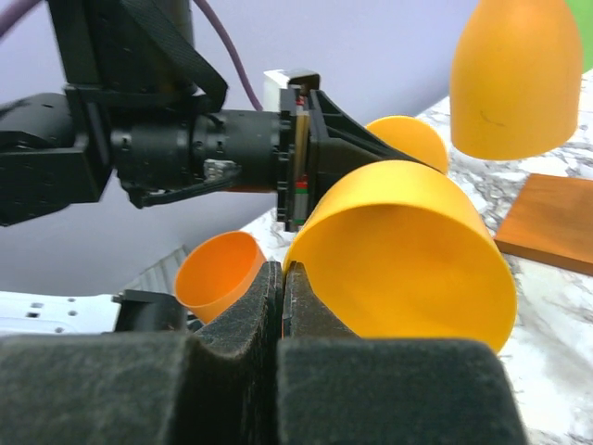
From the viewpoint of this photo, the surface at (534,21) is 208 millimetres away.
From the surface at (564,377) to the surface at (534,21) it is 277 millimetres.
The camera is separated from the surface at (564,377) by 302 millimetres.
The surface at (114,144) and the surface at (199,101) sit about 58 millimetres from each other.
